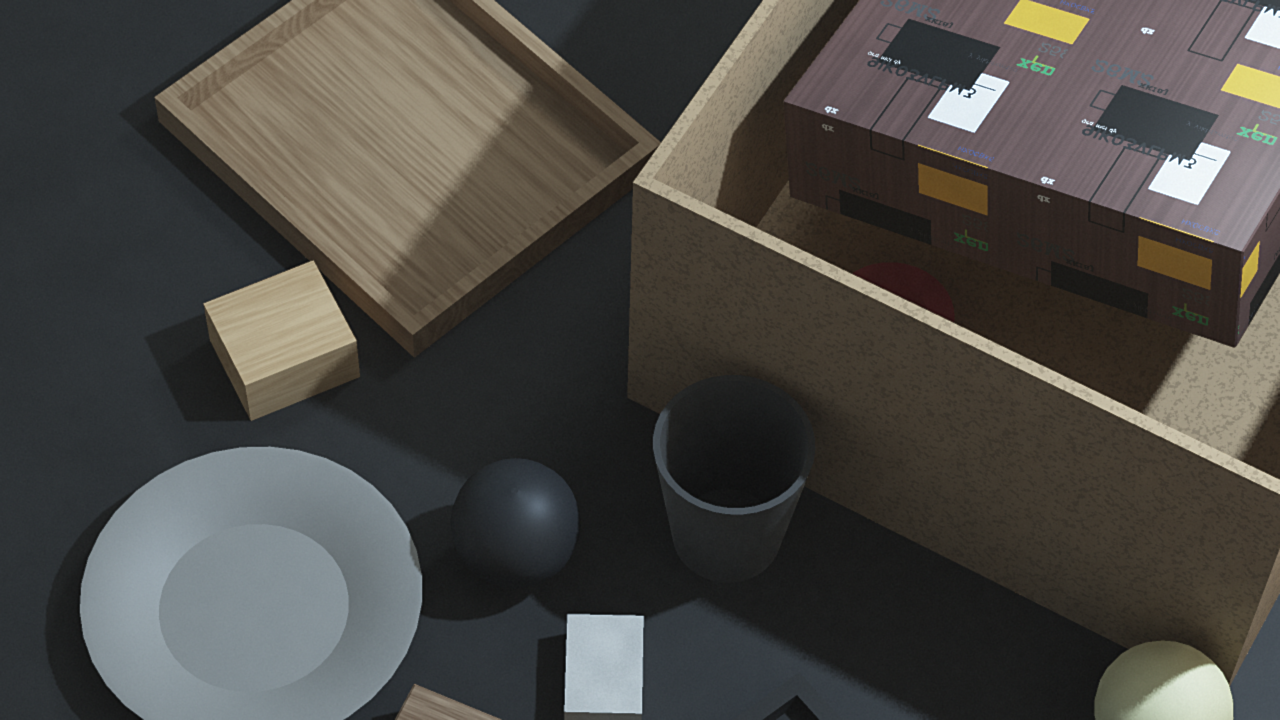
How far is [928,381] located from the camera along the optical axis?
1.355 metres

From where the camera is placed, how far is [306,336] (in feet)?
4.854

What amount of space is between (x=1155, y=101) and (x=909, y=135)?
106 mm

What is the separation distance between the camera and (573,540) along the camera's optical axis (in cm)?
142.2

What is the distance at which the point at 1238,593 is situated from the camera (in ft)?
4.444

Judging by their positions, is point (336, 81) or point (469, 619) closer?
point (469, 619)

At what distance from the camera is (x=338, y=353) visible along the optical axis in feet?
4.857

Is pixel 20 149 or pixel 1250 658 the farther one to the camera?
pixel 20 149

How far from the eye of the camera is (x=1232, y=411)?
59.04 inches

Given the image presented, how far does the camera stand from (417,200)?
1.554 meters

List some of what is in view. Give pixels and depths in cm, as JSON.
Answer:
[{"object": "tray", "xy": [408, 148], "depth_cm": 157.1}]

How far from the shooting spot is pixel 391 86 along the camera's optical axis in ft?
5.217

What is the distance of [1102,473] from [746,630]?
188 mm

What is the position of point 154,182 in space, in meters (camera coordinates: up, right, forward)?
(0.085, -0.231, 1.561)

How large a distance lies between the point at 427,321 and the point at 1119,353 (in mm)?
320

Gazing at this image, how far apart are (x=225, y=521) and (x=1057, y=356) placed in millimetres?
388

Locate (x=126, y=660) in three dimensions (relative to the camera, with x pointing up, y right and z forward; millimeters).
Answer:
(-129, -221, 1411)

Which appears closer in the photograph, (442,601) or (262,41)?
(442,601)
